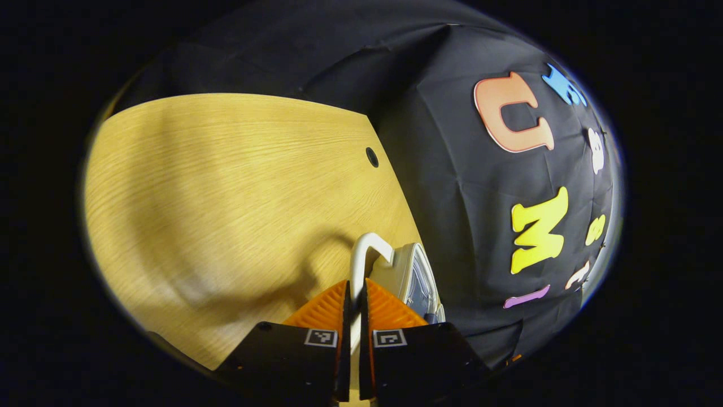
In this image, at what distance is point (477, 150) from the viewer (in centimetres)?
39.6

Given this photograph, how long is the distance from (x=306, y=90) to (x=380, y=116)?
0.861 feet

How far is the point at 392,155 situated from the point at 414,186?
0.12m

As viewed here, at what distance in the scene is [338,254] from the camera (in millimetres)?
200

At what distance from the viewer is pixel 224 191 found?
108mm

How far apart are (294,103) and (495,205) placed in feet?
1.88

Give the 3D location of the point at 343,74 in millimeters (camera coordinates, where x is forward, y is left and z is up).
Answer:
(396, 50, 442)

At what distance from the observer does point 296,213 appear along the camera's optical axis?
0.552 feet

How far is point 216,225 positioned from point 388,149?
0.47 metres

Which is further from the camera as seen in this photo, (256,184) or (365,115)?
(365,115)

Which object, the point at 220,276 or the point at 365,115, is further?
the point at 365,115

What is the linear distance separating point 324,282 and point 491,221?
52.6 cm

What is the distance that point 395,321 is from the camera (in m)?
0.08

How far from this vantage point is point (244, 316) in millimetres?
86

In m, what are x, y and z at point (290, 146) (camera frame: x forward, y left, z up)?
(0.182, 0.080, 0.076)

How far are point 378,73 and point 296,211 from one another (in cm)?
49.8

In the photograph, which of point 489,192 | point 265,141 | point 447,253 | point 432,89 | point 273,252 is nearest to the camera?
point 273,252

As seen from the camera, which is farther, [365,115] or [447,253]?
[447,253]

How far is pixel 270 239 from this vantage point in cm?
13.4

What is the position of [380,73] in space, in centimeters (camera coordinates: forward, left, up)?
(37.9, -5.7, 42.9)

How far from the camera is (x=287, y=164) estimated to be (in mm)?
175

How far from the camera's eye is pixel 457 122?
38.4cm

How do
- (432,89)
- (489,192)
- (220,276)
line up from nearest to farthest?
1. (220,276)
2. (432,89)
3. (489,192)
